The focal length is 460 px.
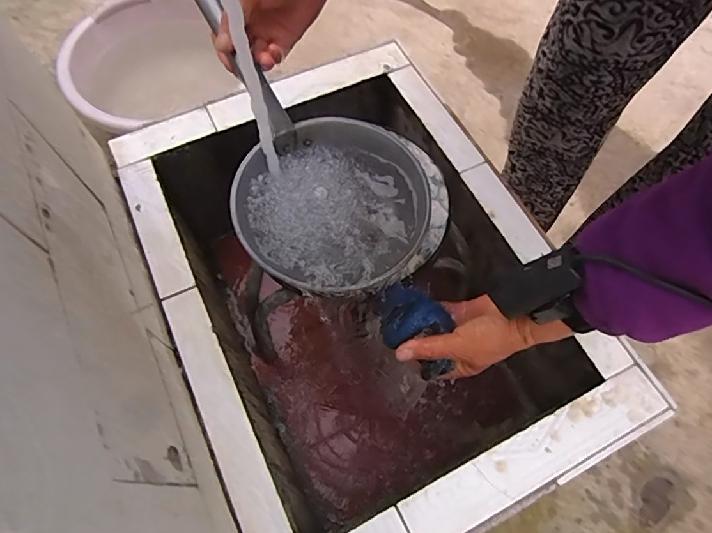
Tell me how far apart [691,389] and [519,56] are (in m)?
0.905

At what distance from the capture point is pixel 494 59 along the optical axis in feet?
4.089

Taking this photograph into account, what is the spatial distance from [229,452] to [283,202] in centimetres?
23.8

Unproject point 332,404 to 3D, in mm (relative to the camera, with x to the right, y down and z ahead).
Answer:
(-32, 194, 638)

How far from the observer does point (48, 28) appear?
1150 millimetres

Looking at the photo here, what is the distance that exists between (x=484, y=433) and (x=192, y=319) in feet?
1.299

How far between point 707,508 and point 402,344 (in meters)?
0.716

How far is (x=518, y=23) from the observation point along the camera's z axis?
1.234 meters

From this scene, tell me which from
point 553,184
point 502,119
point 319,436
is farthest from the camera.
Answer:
point 502,119

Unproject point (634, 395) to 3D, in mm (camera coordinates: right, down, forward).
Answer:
(276, 128, 441)

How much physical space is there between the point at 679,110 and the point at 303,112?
3.475 ft

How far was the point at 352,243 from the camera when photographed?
41.9cm

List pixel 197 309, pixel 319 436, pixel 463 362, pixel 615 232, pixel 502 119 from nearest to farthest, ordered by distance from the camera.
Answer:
pixel 615 232
pixel 463 362
pixel 197 309
pixel 319 436
pixel 502 119

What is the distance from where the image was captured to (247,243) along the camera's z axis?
41.3cm

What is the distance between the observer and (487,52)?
126.1cm

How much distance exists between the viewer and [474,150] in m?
0.574

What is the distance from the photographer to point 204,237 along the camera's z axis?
76.2cm

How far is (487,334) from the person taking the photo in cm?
40.6

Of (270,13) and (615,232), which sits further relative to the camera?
(270,13)

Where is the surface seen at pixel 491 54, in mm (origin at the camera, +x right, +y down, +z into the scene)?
(368, -572, 1254)

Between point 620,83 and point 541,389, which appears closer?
point 620,83

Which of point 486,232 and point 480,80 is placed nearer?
point 486,232

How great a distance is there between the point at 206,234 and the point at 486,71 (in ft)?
2.915
